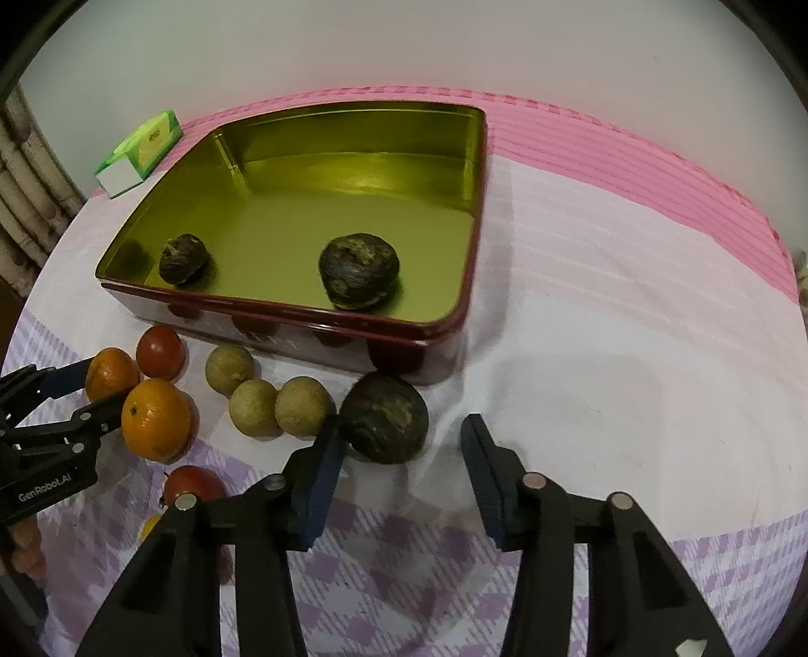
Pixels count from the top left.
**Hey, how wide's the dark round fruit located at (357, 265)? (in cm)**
Approximately 3.7 cm.

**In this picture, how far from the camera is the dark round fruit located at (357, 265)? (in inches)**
Around 5.4 in.

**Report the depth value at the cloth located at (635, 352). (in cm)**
13.3 cm from the camera.

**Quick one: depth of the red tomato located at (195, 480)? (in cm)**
10.3 cm or so.

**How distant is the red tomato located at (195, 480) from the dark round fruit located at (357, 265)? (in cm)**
12.1 cm or so.

